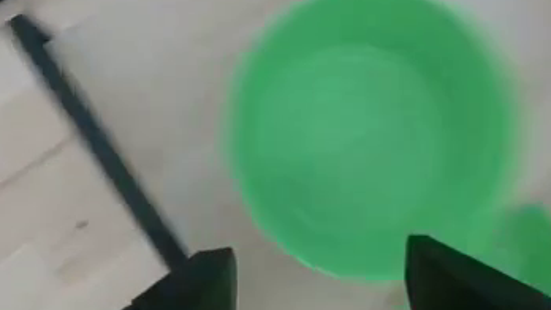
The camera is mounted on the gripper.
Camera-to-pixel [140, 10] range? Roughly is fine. Pixel [140, 10] sits 25 cm from the camera.
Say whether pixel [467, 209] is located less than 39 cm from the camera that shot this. Yes
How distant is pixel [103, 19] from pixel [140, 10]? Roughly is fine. The distance from pixel [140, 10] to pixel [103, 19] is 2 cm.
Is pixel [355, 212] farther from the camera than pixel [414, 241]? Yes
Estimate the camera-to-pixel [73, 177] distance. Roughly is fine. Relative to the camera, pixel [73, 177] sits at a depth of 36 cm.
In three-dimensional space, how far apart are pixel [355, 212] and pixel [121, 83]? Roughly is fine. Measured point to point, pixel [355, 212] and pixel [121, 83] are 13 cm apart.
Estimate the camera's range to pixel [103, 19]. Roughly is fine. In camera coordinates, pixel [103, 19] has a depth of 25 cm.
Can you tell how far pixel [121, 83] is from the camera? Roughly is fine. The distance from the camera to pixel [121, 83] is 25 cm.
